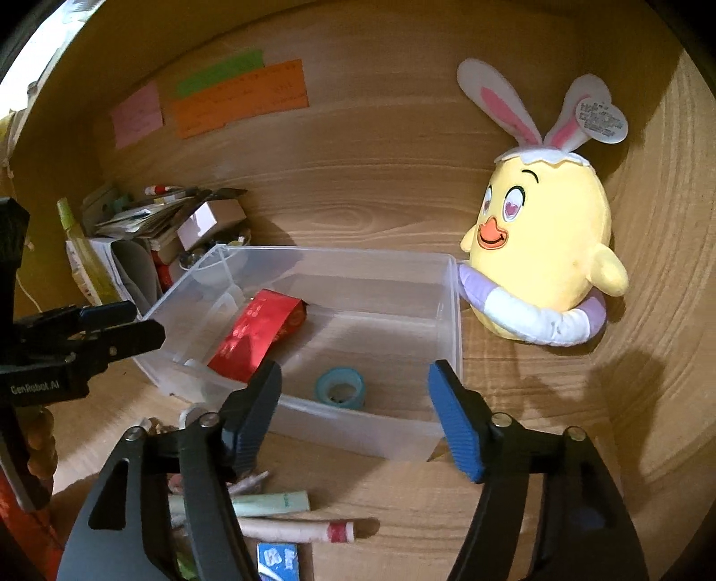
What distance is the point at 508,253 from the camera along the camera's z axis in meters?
0.186

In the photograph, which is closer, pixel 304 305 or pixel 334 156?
pixel 304 305

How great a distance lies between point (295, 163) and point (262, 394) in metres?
0.301

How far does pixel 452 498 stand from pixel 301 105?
40.0cm

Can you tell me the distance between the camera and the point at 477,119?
0.759 ft

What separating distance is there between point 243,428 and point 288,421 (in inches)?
3.87

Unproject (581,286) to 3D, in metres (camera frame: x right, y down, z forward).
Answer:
(0.169, -0.008, 0.154)

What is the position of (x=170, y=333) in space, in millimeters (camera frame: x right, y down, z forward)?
(-177, 36, 226)

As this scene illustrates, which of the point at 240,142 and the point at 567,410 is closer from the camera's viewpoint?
the point at 567,410

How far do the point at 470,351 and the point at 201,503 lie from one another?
0.246 meters

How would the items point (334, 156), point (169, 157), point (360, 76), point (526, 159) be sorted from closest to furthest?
point (526, 159) < point (360, 76) < point (334, 156) < point (169, 157)

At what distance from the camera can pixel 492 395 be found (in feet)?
0.656

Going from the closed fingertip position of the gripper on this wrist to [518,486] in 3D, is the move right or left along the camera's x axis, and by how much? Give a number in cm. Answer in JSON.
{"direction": "right", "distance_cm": 3.9}

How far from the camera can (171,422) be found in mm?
200

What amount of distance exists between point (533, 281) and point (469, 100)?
20.4 cm

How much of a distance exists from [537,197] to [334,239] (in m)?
0.262

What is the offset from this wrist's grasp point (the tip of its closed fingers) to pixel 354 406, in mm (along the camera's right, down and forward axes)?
(0, 44, 62)

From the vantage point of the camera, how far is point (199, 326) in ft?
0.867

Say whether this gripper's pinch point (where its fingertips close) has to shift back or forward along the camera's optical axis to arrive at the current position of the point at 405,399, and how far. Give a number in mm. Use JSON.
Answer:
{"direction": "forward", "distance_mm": 81}

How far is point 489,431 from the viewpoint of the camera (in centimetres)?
7.0

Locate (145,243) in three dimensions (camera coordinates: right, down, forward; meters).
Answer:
(-0.285, -0.074, 0.297)

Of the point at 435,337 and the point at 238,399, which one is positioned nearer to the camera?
the point at 238,399

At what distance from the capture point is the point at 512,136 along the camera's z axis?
0.229m

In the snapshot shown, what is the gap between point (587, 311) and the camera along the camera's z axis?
15.3 centimetres

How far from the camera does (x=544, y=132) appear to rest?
0.650 ft

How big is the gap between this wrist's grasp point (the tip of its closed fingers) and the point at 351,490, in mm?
100

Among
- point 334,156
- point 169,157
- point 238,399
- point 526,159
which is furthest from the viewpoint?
point 169,157
